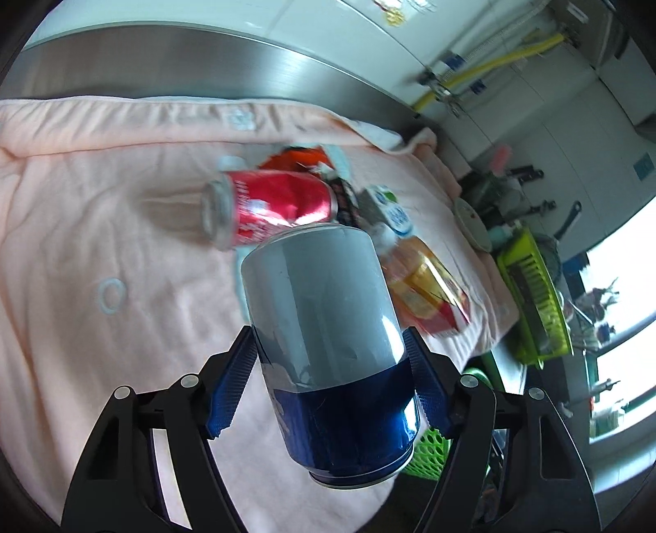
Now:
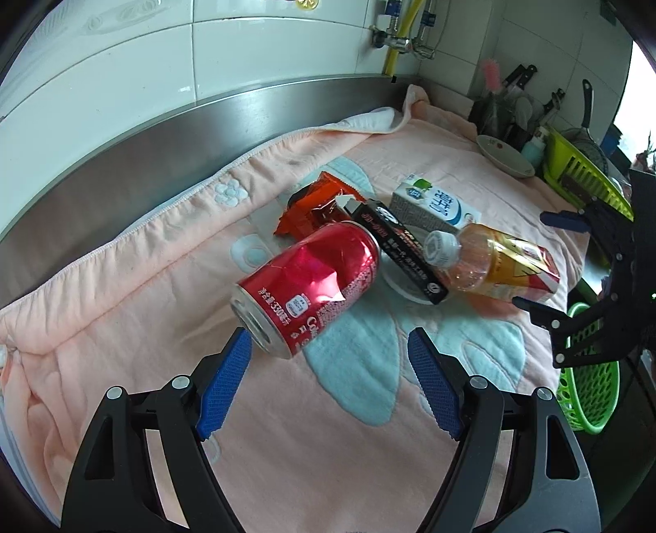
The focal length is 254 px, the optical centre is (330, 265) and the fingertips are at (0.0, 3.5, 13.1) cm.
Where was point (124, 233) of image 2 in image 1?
[144, 99]
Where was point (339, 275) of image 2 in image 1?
[297, 209]
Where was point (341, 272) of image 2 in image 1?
[300, 208]
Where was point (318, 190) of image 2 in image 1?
[310, 153]
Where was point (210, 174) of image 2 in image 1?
[234, 98]
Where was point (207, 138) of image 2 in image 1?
[249, 70]
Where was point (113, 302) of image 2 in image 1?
[104, 145]
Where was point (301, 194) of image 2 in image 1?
[296, 149]
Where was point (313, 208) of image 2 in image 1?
[299, 162]
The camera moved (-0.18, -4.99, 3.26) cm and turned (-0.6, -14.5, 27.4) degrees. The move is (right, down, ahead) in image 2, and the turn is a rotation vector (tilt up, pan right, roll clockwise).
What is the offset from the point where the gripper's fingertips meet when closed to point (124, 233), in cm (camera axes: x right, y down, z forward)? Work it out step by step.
Same point in image 1: (144, 99)
Lens distortion: too large to triangulate
Depth ≈ 20.8 cm
Right of the camera ≈ -22.5 cm
Down from the camera ≈ -3.5 cm
From the fingertips = (right, down, depth) - fingertips = (-22.5, -3.5, 20.8) - (0.0, 3.5, 13.1) = (-22.5, -7.0, 7.7) cm
Between the fingers? no
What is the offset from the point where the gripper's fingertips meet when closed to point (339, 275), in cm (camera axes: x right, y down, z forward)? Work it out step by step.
Same point in image 1: (297, 209)
Lens distortion: small
With the camera's turn undone = (297, 209) rotated by (0.6, 14.5, -27.4) degrees = (337, 213)
Shift in y = 213 - 275 = -62 px
Pixels from centre = 213 - 265 = -52 px
Depth = (focal length · move down - pixels from centre · move ahead) / shift = (254 · (-4.99) - (-52) · 3.26) / (-62) = (-1267.46 - (-169.52)) / (-62) = -1097.94 / (-62) = 17.7 cm
Right of the camera = (x - centre x) · depth / focal length = (339 - 330) · 17.7 / 254 = 0.6 cm
Down from the camera = (y - centre y) · depth / focal length = (275 - 265) · 17.7 / 254 = 0.7 cm
From the fingertips = (right, down, depth) - fingertips = (0.6, 0.7, 17.7) - (0.0, 3.5, 13.1) = (0.6, -2.8, 4.6) cm
Between the fingers? no
